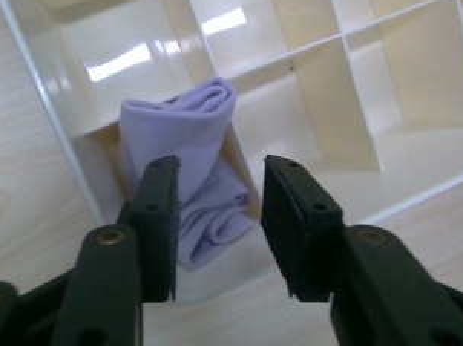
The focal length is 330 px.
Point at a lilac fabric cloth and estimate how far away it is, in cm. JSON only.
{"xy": [175, 127], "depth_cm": 11.5}
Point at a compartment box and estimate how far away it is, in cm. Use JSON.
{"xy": [365, 62], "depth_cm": 19.2}
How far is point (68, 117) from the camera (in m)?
0.11
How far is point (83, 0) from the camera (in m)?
0.16
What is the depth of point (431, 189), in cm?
12.1
